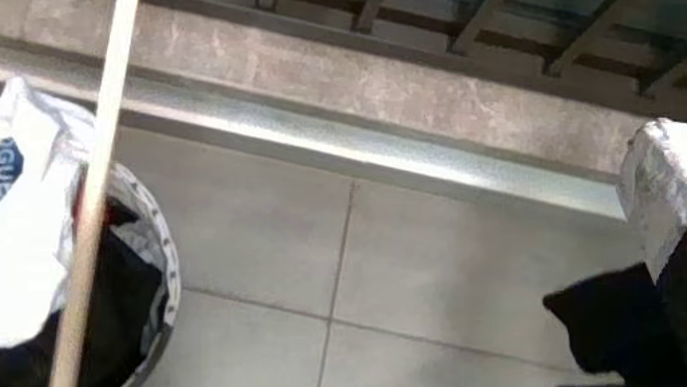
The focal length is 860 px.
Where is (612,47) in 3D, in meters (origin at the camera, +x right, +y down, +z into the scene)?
(0.340, -0.188, 1.165)

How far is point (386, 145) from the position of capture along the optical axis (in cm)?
133.0

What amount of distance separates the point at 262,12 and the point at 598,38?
42.0 cm

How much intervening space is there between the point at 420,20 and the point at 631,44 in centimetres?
26.8

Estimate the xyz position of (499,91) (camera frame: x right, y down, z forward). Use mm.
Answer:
(204, -137, 1201)

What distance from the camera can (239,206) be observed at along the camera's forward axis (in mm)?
1363

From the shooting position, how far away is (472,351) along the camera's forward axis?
1386 millimetres

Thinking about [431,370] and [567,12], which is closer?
[567,12]

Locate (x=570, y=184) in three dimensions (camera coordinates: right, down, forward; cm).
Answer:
(33.3, -1.5, 136.0)

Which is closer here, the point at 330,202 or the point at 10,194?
the point at 10,194

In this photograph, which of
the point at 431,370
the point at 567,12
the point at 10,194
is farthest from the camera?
the point at 431,370

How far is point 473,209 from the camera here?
143.1 centimetres

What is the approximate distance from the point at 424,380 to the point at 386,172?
324mm

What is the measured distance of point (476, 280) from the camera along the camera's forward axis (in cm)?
140.7

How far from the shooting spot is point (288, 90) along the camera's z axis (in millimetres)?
1156

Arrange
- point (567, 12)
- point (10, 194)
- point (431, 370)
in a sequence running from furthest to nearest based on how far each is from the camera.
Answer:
1. point (431, 370)
2. point (567, 12)
3. point (10, 194)

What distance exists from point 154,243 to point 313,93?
0.294 metres

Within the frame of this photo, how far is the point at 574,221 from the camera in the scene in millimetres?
1446

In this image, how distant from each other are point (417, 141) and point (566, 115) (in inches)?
8.37

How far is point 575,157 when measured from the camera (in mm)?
1203

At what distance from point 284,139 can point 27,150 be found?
50.8 centimetres

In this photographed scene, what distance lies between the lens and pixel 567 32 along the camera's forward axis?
3.761 feet
